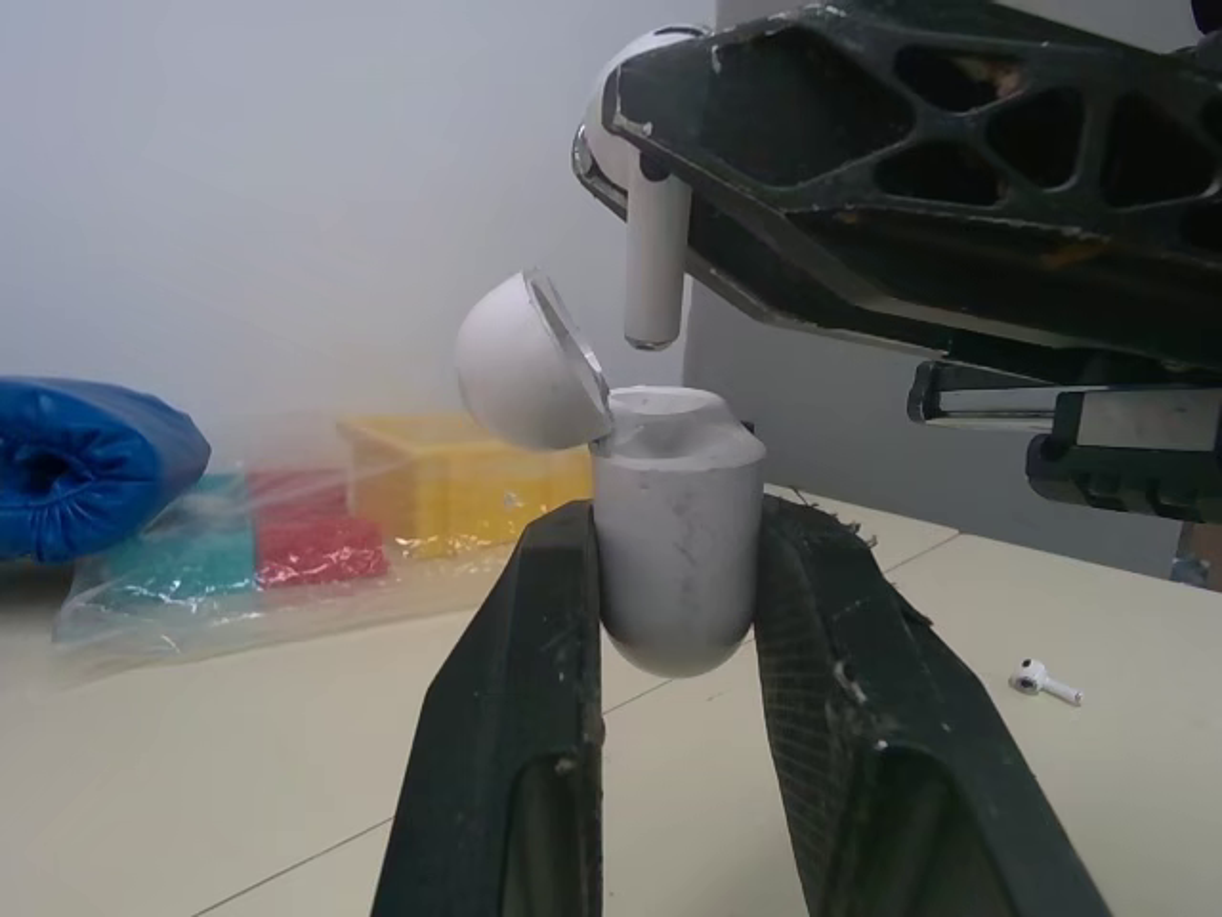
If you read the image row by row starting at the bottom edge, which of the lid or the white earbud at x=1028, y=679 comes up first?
the white earbud
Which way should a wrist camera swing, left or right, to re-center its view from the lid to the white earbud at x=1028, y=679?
right
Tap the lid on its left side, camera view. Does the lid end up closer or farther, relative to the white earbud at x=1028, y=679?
closer
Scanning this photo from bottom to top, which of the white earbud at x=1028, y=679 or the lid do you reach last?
the lid
